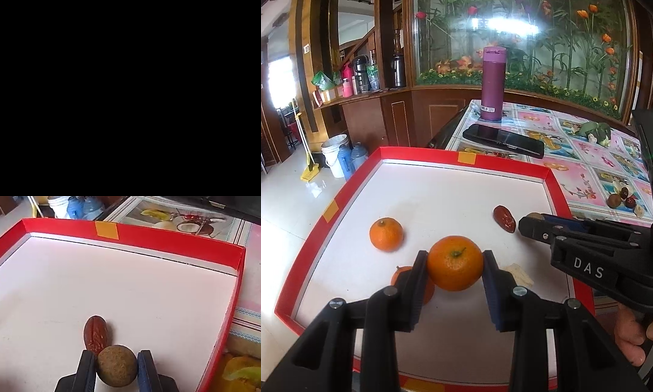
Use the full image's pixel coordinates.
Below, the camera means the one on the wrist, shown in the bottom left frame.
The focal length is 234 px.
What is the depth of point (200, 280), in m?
0.17
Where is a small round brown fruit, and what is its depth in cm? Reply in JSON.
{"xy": [118, 366], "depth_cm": 11.4}
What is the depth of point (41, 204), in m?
2.19
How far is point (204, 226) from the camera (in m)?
0.23
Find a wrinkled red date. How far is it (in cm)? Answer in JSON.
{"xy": [97, 334], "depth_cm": 14.6}
